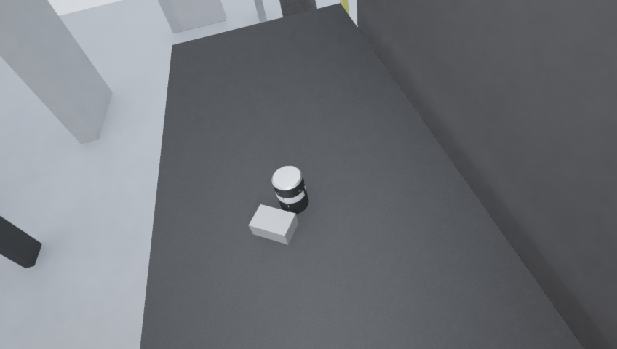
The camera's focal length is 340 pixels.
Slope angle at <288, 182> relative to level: 1 degree
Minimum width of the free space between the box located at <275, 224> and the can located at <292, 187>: 0.6 in
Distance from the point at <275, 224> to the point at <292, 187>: 3.8 in
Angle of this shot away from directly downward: 41 degrees
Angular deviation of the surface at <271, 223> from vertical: 90 degrees
